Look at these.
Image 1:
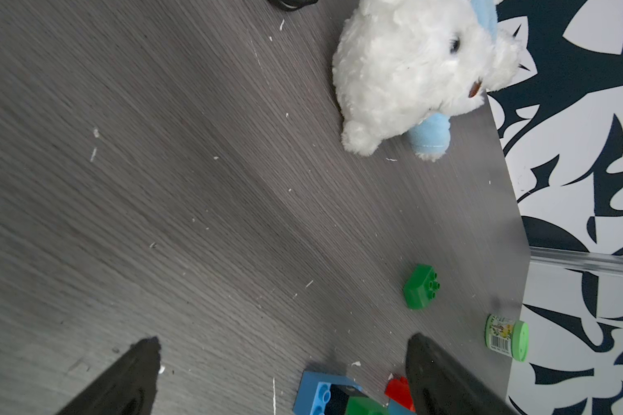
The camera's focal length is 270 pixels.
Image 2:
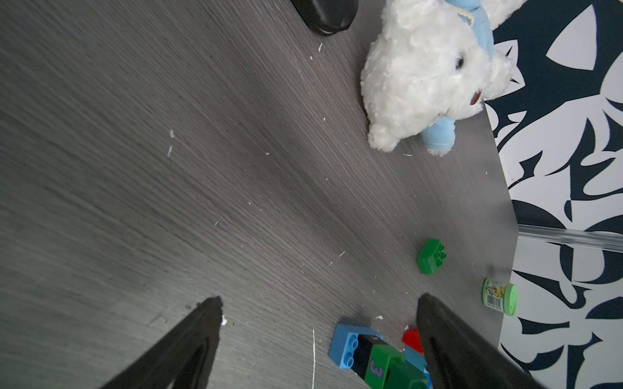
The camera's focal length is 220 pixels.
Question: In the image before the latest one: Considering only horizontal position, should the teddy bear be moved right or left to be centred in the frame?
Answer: Left.

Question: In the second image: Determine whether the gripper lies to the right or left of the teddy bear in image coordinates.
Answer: Left.

